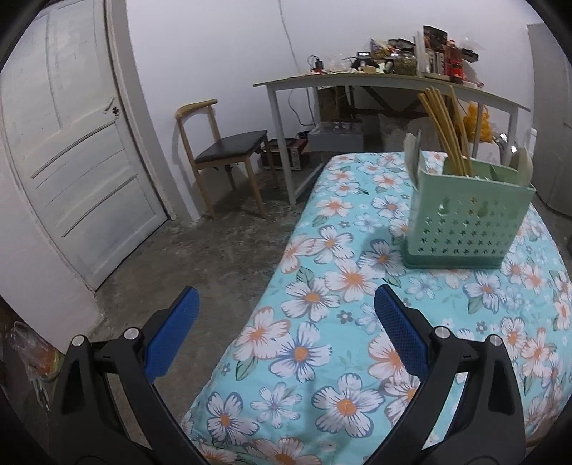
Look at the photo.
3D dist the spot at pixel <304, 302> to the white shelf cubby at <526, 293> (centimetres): Not found
the spot at pixel <447, 174> camera range (centimetres): 23
point-to-point distance the wooden chair at <222, 150>–the spot at pixel <397, 62> (centimetres): 105
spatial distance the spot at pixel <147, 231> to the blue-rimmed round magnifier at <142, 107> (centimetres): Not in the image
